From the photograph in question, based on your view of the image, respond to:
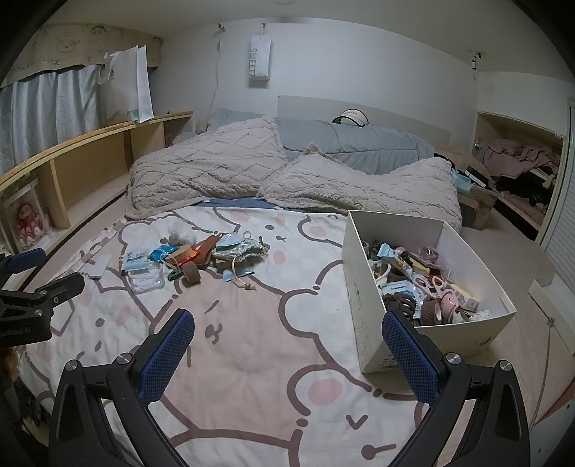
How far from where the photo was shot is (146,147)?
94.9 centimetres

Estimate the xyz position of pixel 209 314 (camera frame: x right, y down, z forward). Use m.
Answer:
(-0.135, 0.114, 0.346)

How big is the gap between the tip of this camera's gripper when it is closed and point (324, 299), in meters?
0.275

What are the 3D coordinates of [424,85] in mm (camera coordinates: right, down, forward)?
(863, -1026, 930)

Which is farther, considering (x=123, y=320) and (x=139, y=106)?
(x=139, y=106)

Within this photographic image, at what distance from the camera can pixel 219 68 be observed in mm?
984

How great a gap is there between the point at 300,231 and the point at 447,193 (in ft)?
1.579

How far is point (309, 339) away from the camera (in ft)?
1.043

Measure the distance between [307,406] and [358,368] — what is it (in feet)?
0.316

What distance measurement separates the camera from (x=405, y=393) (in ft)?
0.746

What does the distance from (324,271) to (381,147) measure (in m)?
0.765

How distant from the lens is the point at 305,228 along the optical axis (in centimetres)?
58.6

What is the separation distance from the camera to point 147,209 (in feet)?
1.926

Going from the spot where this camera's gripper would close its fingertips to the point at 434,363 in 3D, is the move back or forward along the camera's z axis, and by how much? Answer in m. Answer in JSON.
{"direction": "back", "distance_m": 0.068}

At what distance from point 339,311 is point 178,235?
404 millimetres

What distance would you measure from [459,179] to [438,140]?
2.414 ft

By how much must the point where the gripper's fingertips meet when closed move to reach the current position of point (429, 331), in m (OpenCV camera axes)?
(0.162, 0.061, 0.078)

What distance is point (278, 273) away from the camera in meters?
0.445

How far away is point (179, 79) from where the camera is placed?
100.7 cm

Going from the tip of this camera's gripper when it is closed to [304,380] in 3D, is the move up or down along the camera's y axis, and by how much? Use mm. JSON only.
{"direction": "down", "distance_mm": 144}

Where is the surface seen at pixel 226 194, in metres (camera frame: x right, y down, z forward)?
(-0.224, -0.185, 0.750)

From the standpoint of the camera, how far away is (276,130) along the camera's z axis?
0.888 meters

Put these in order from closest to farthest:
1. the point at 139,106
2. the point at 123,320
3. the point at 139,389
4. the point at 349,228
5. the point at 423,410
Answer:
1. the point at 139,389
2. the point at 423,410
3. the point at 123,320
4. the point at 349,228
5. the point at 139,106

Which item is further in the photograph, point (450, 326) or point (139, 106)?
point (139, 106)

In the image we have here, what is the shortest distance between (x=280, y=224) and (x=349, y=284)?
269 mm

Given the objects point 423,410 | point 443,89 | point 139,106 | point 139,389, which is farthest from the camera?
point 443,89
